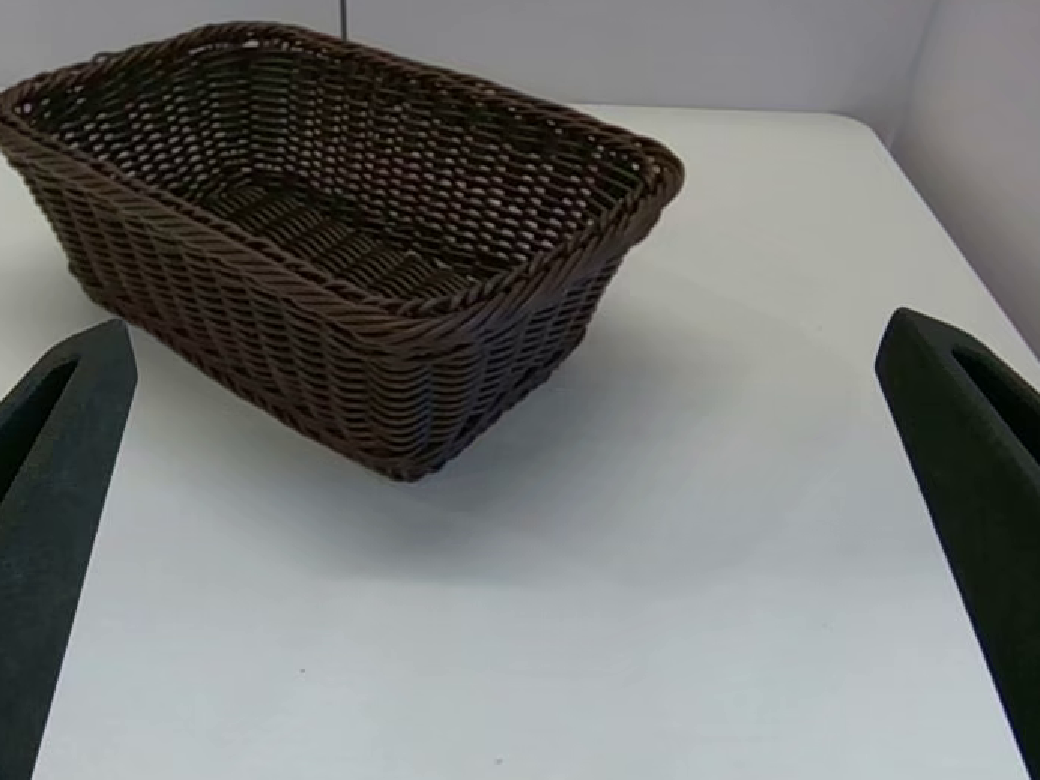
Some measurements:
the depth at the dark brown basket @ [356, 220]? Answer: 53.7 centimeters.
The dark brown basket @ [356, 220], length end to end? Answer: About 28.6 centimeters, I think.
